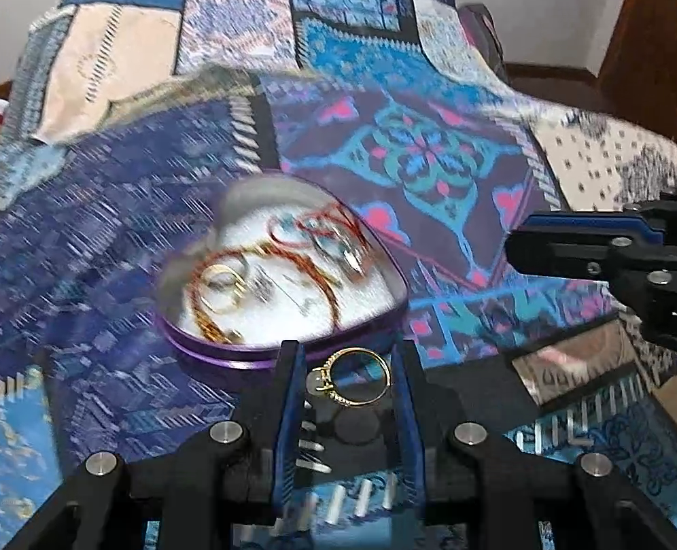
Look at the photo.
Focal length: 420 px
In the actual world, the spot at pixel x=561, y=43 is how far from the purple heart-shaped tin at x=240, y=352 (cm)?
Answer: My estimate is 219.4 centimetres.
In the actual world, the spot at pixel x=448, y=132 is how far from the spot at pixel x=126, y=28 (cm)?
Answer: My estimate is 48.0 centimetres.
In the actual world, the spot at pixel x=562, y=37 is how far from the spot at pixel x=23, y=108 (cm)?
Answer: My estimate is 215.0 centimetres.
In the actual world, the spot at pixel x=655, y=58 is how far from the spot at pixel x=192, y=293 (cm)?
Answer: My estimate is 215.5 centimetres.
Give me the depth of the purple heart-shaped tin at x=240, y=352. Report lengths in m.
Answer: That's 0.142 metres.
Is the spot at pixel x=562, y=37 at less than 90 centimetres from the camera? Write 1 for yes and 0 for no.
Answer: 0
